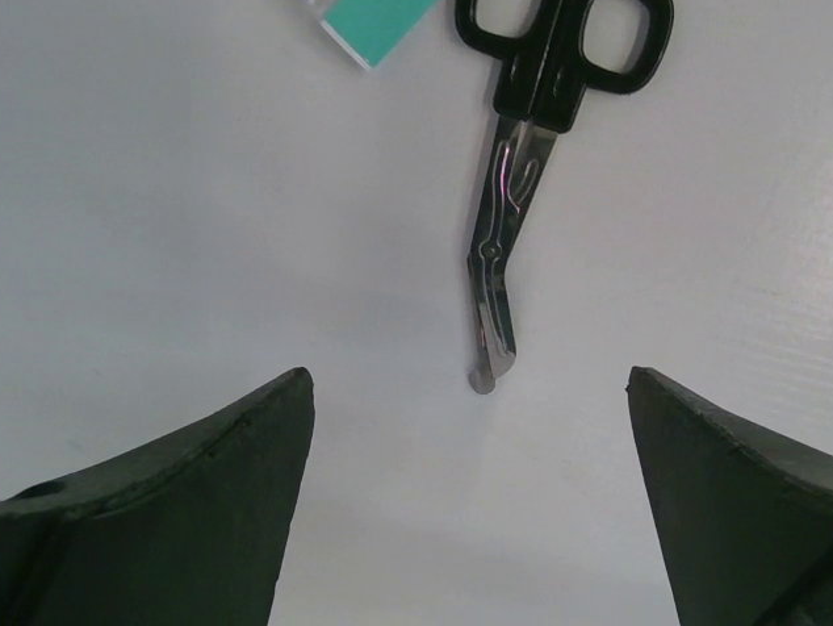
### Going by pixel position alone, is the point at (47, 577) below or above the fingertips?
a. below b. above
a.

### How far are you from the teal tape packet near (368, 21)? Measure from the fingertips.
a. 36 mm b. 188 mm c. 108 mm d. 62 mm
c.

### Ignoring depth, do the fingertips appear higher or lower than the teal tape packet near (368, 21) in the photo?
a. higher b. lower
b.

